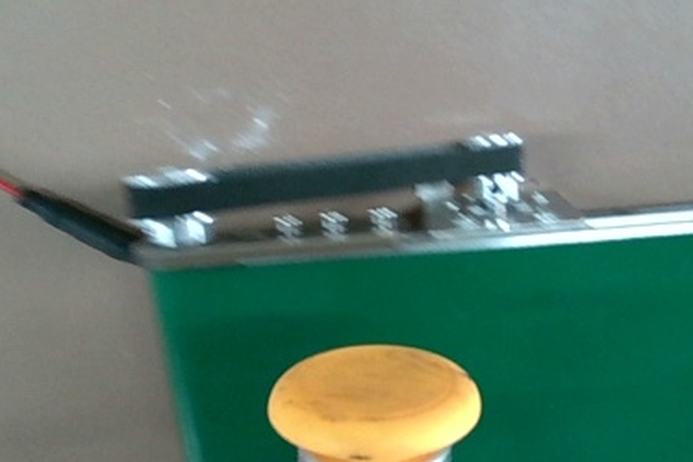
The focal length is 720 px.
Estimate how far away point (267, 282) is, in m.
0.214
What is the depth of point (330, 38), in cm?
26.0
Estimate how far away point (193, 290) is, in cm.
21.5
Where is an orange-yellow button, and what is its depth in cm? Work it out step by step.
Location: (373, 412)
Edge pixels: (269, 410), (478, 410)
Size in pixels = 478 - 269 = 209 px
Actual size ≈ 3.8 cm
Distance from the camera = focal length * actual size / size in pixels = 720 * 3.8 / 209 = 13.1 cm
